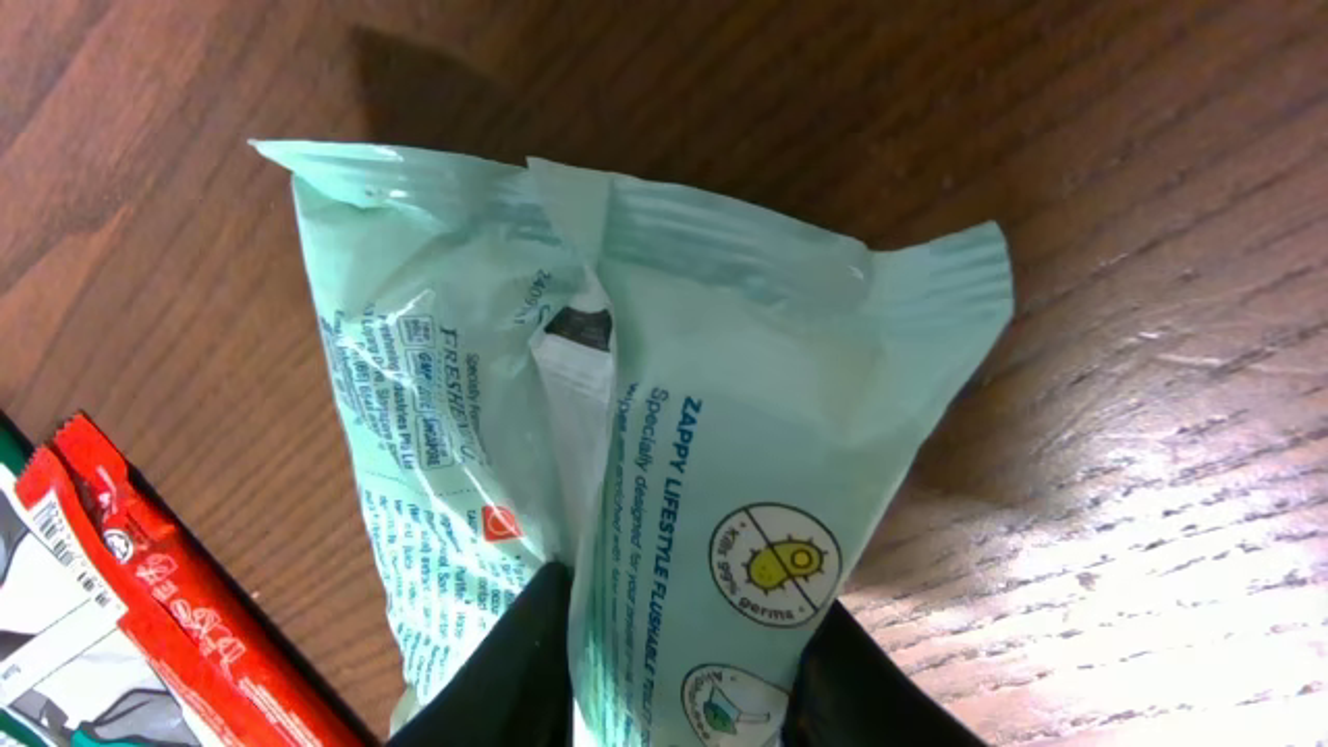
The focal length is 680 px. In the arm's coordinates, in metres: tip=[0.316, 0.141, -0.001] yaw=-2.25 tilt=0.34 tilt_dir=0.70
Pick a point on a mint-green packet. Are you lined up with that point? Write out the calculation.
Mint-green packet: at (799, 345)
Spot straight below the gripper: (656, 617)
Gap right in the picture: about 0.017 m
Gap up in the picture: about 0.043 m
Picture right, in the arm's axes = (cos(yaw), sin(yaw)) = (cos(-2.25), sin(-2.25)) = (-0.628, -0.778)
Picture up, in the arm's axes = (-sin(yaw), cos(yaw)) = (0.778, -0.628)
Move = gap right * picture right + gap up * picture up = 0.017 * (-0.628, -0.778) + 0.043 * (0.778, -0.628) = (0.023, -0.040) m
Target = tip + move = (0.316, 0.141) + (0.023, -0.040) = (0.339, 0.101) m
Distance to move = sqrt(0.023^2 + (-0.040)^2) = 0.046 m
Lined up (within 0.02 m)? 0.046 >= 0.02, so no
